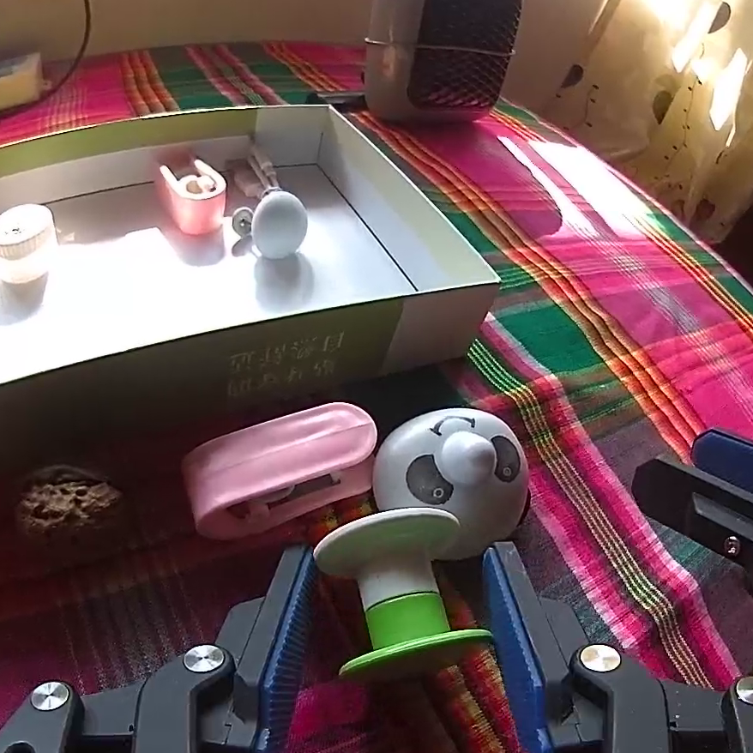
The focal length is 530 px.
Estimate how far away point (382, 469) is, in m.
0.133
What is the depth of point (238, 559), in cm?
12.5
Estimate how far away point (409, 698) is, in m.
0.114
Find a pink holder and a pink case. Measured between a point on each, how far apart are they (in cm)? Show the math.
Pink holder: at (195, 198), depth ≈ 18.3 cm
Pink case: at (249, 481), depth ≈ 11.5 cm
Gap across the image ≈ 11.1 cm
Depth gap = 18.3 - 11.5 = 6.8 cm
Straight-line distance = √(gap across the image² + depth gap²) = √(11.1² + 6.8²) = 13.0 cm
